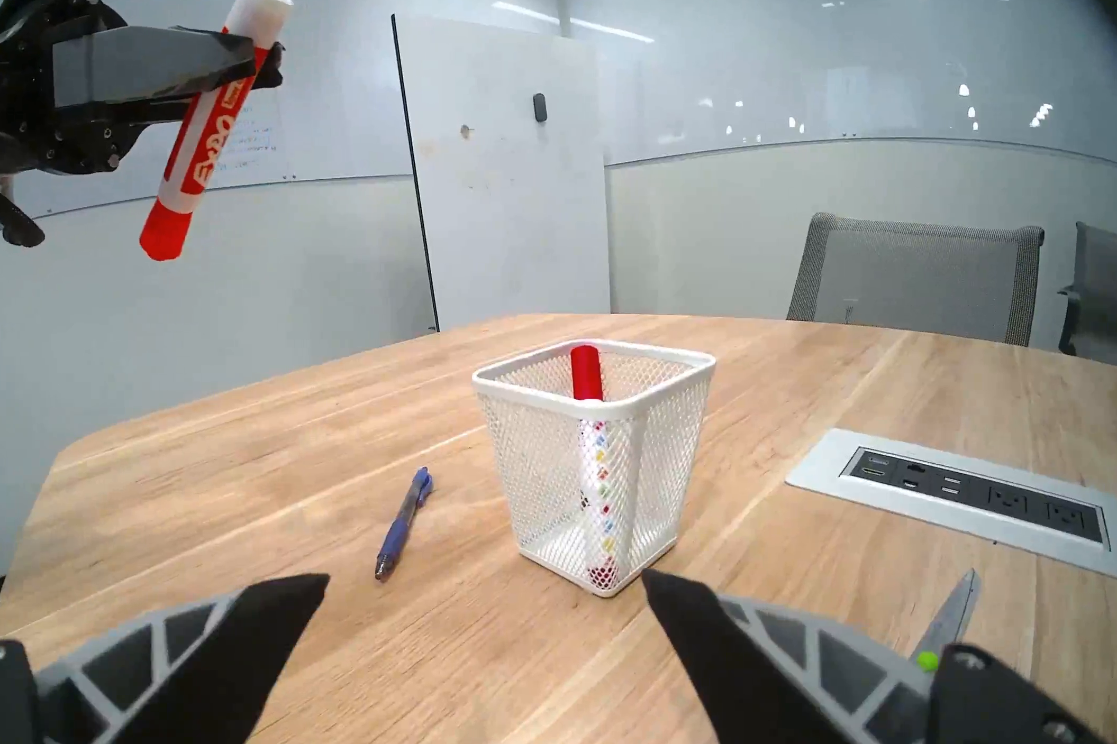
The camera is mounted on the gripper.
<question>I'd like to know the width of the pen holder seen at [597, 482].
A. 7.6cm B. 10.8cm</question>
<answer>B</answer>
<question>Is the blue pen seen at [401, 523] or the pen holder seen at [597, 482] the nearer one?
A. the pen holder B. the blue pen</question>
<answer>A</answer>
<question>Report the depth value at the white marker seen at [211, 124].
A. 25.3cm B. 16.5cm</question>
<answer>B</answer>
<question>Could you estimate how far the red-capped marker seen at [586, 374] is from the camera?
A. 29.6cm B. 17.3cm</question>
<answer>A</answer>
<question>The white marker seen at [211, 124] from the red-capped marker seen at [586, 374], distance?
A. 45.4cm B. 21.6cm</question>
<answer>B</answer>
